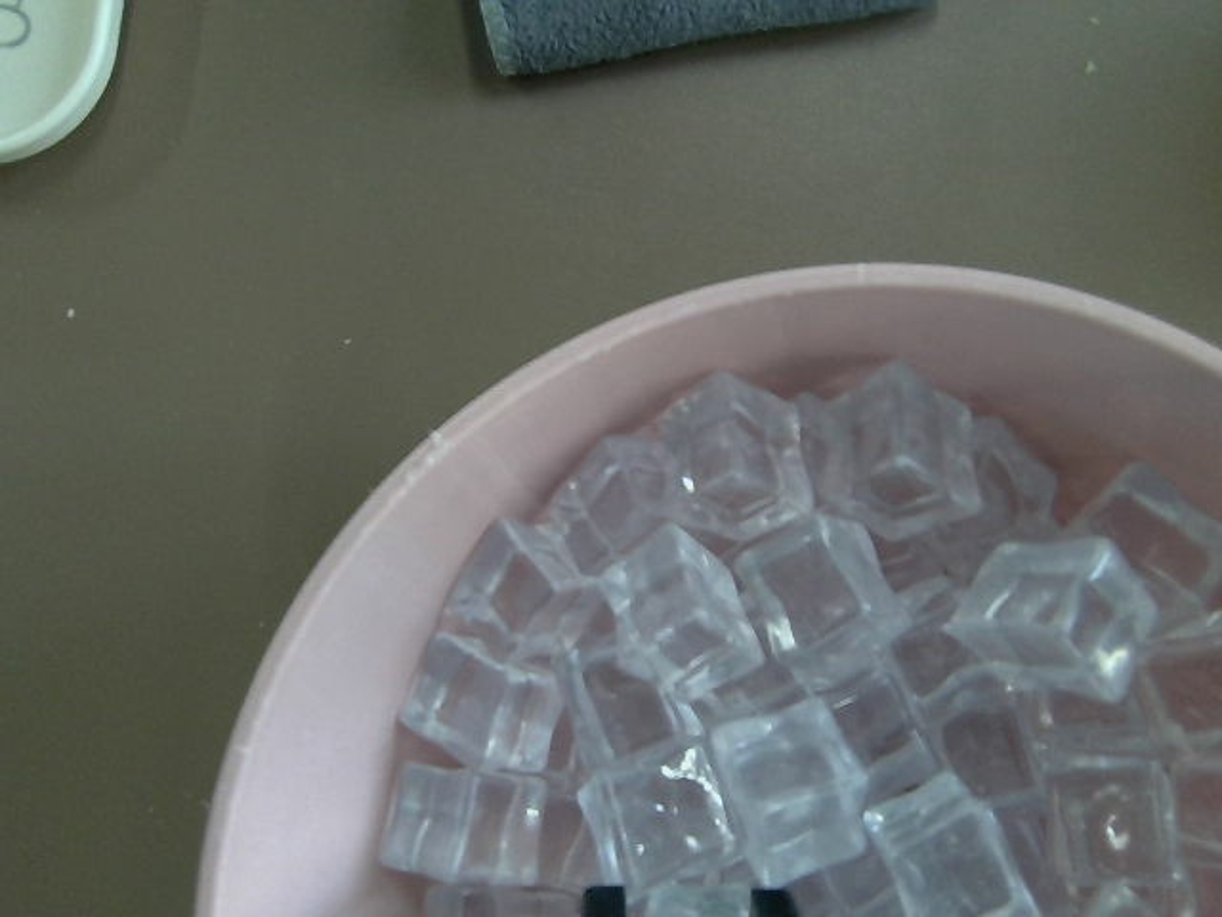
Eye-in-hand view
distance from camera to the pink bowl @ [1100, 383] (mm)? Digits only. 139
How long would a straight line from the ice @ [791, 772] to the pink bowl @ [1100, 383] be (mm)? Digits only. 87
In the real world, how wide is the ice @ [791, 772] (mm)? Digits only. 25
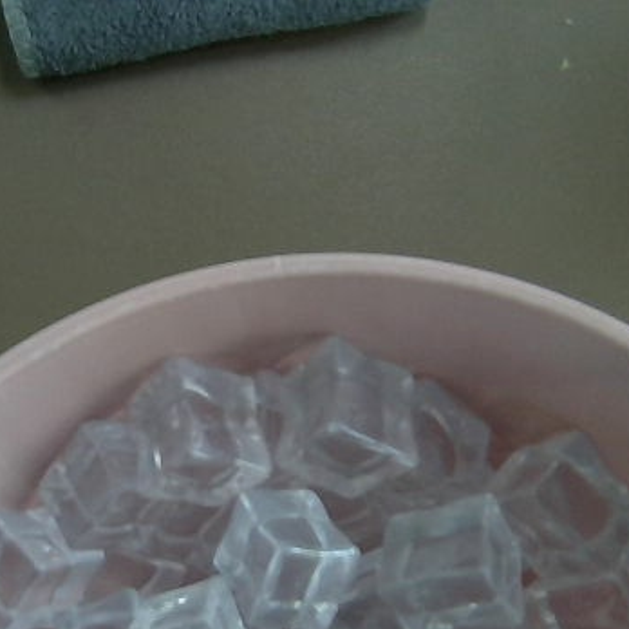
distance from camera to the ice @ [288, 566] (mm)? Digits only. 175
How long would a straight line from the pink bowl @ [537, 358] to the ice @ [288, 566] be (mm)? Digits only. 64
